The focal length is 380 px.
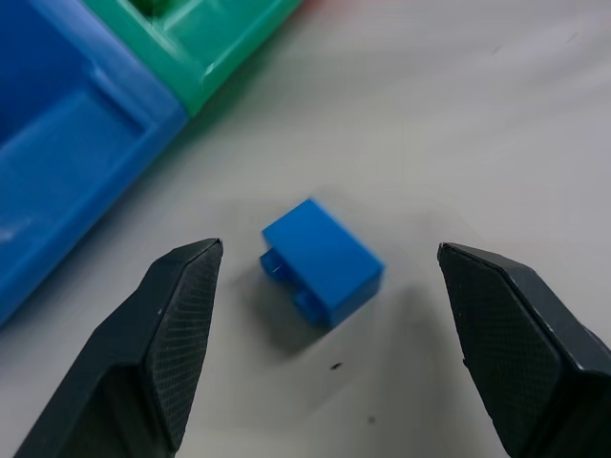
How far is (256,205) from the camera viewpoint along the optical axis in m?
0.130

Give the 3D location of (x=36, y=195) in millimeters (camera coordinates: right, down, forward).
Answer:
(-68, -9, 94)

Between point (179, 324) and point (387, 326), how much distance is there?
5.8cm

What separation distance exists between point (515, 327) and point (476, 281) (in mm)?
19

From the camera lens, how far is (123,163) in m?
0.107

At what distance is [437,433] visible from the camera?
0.084 m

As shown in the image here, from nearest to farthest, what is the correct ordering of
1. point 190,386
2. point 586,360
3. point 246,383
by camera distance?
point 586,360, point 190,386, point 246,383

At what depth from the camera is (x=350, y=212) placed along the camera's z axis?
12.5 centimetres

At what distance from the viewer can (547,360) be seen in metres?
0.060

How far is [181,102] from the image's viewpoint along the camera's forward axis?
120 millimetres

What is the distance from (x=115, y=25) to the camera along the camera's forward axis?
10.9 centimetres

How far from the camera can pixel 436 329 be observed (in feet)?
0.328

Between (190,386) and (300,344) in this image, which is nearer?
(190,386)

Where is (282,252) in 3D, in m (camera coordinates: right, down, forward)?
(-0.006, 0.006, 0.104)

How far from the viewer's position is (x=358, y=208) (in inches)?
4.92

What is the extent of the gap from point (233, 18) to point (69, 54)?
5.9 centimetres

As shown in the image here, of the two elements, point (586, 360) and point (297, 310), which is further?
point (297, 310)

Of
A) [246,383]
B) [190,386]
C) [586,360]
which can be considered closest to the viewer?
[586,360]

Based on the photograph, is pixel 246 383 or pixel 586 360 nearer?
pixel 586 360

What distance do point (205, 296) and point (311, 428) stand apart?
4.2cm

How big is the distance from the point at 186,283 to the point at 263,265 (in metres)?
0.037

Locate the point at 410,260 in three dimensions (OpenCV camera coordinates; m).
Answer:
(0.031, 0.009, 0.113)

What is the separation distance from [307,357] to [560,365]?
0.061 m
